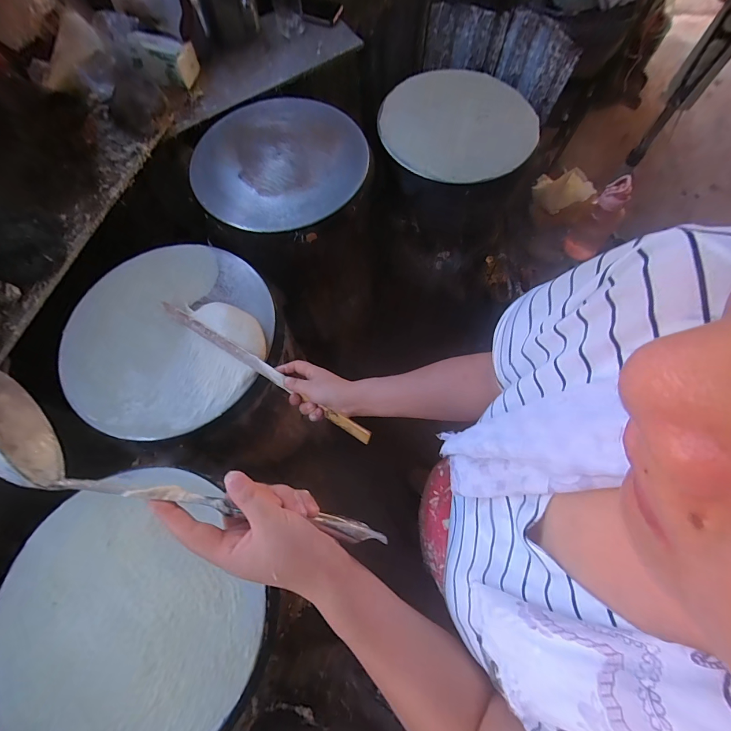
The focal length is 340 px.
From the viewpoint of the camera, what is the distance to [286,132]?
0.748 meters

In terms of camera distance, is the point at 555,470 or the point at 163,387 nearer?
the point at 555,470

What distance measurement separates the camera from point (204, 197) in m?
0.694

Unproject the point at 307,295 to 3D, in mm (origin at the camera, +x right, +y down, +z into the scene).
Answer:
(-149, -177, 882)

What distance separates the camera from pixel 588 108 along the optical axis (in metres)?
1.689

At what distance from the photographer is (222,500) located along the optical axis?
268 millimetres

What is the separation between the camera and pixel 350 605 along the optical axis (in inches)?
10.40

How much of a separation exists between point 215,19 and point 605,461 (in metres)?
1.169

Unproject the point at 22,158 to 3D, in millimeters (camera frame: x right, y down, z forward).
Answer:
(-688, -413, 706)

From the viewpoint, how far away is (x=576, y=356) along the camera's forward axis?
235mm

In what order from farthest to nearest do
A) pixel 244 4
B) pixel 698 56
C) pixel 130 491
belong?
1. pixel 698 56
2. pixel 244 4
3. pixel 130 491

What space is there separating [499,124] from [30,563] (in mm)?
1171

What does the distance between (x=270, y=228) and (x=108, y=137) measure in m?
0.431

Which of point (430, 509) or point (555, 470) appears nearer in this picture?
point (555, 470)

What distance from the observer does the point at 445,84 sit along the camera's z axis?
2.644ft

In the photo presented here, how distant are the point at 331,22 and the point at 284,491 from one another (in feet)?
3.642

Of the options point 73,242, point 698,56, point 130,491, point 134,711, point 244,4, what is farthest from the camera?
point 698,56

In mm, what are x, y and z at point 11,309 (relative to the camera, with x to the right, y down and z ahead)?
(-638, -100, 628)

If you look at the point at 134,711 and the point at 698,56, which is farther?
the point at 698,56

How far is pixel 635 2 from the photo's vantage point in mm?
1363

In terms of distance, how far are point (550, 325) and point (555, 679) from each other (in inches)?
8.68

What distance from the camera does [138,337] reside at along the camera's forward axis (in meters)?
0.589

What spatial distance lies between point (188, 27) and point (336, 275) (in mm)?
619
